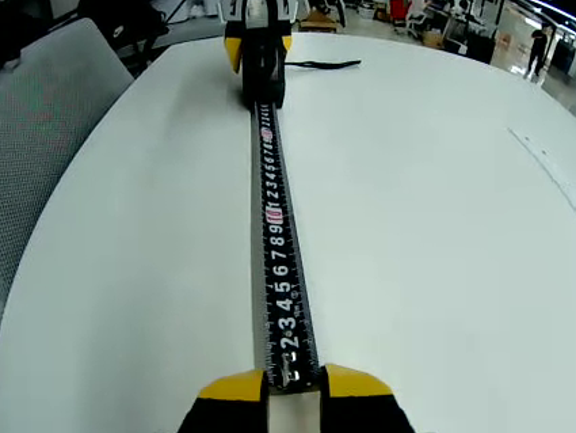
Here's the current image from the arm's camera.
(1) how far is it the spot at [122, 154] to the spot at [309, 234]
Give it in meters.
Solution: Looks like 0.239 m.
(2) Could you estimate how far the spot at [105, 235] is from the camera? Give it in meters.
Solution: Maybe 0.200 m.
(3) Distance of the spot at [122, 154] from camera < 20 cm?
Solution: No
